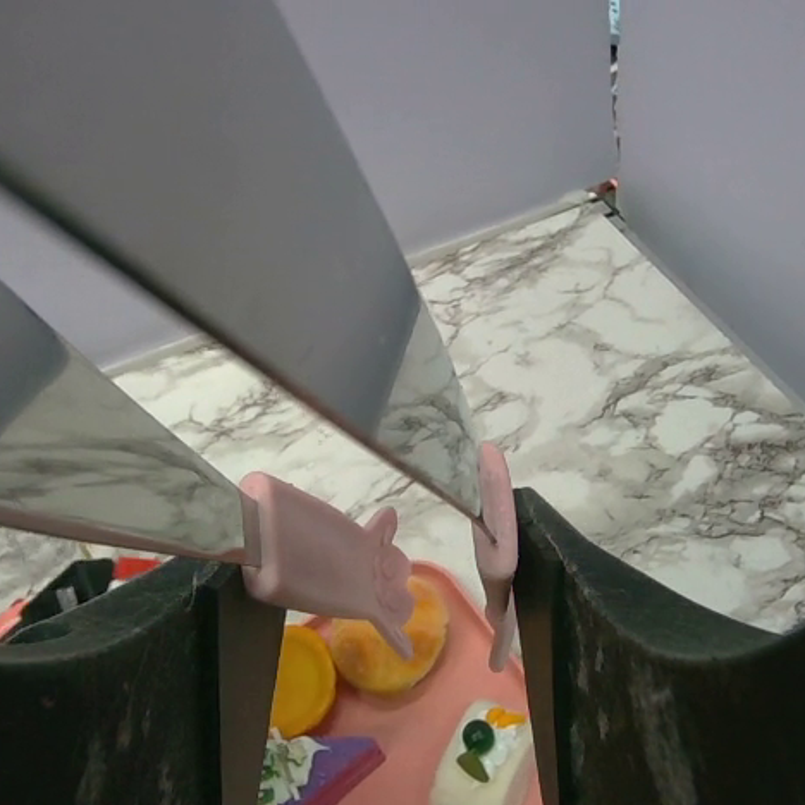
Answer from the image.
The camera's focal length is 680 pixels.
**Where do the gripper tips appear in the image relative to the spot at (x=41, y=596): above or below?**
In the image, the gripper tips are above the spot at (x=41, y=596).

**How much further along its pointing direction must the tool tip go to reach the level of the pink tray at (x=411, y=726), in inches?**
I'd say 1.0 in.

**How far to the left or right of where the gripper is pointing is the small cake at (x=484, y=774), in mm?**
Something like 28 mm to the right.

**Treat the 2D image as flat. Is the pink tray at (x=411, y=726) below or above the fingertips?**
The pink tray at (x=411, y=726) appears below the fingertips in the 2D image.

